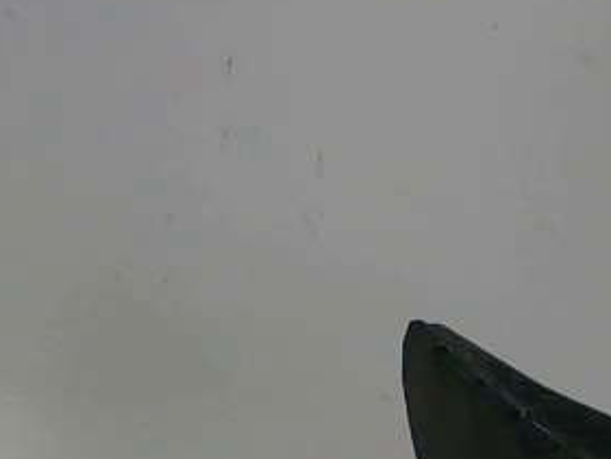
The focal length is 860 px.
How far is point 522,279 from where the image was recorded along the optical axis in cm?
57.5

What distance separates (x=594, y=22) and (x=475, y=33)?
0.392ft

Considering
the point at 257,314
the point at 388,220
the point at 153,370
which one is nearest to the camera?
the point at 153,370

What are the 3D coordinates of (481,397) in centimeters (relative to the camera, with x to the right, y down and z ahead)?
(2.2, 2.1, 11.1)

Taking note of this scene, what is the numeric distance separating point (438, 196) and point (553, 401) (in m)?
0.475

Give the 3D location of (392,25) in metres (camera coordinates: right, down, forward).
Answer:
(0.061, -0.147, 0.627)

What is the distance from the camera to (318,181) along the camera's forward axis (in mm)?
546

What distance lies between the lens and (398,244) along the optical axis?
55.0cm

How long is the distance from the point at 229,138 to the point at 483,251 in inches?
7.16

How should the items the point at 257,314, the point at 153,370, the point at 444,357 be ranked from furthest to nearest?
1. the point at 257,314
2. the point at 153,370
3. the point at 444,357

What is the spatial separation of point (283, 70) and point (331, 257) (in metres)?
0.135

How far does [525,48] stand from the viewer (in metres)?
0.668

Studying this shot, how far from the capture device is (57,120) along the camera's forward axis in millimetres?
494

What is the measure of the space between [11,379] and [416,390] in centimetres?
33.1

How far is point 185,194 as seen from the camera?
0.506 meters

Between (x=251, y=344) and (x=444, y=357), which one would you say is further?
(x=251, y=344)

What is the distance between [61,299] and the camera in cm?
45.1

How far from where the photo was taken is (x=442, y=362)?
0.129 m

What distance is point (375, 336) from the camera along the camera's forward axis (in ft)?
1.692

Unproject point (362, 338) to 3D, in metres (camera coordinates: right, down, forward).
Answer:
(0.032, 0.064, 0.512)

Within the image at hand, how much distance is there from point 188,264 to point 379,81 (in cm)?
20.3

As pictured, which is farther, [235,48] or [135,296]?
[235,48]

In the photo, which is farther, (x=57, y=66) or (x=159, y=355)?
(x=57, y=66)
